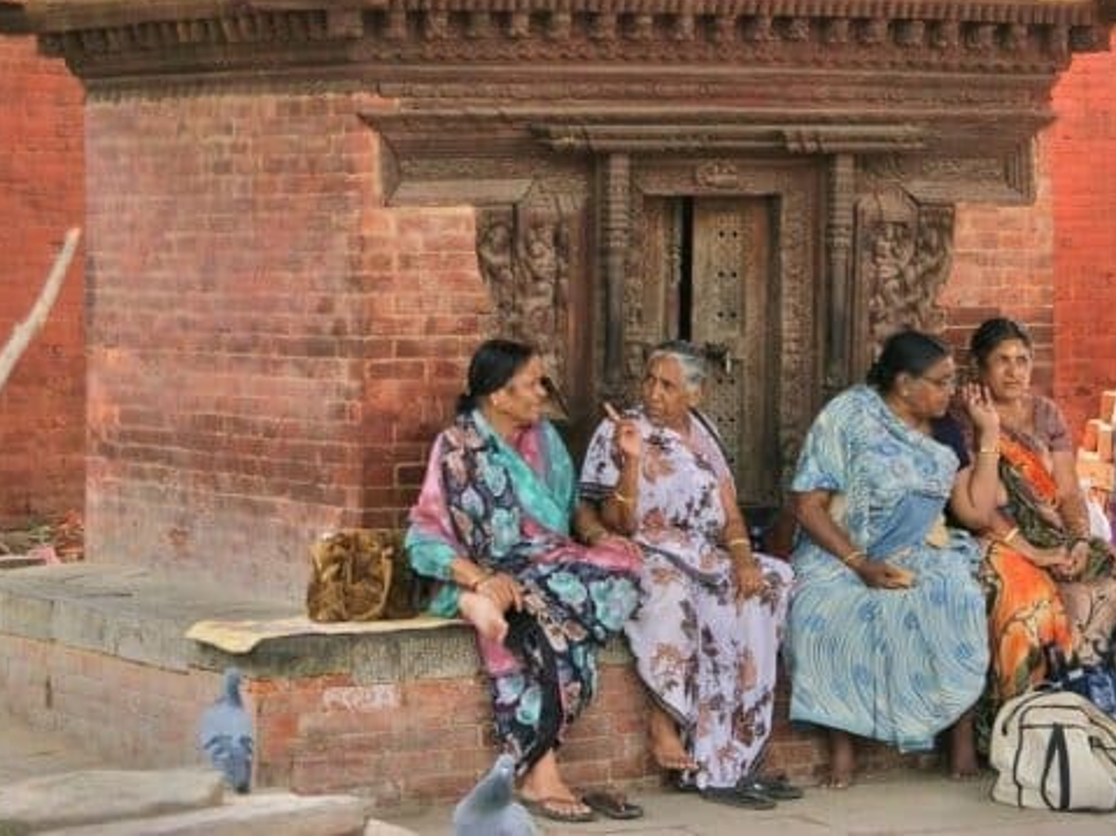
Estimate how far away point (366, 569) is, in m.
10.227
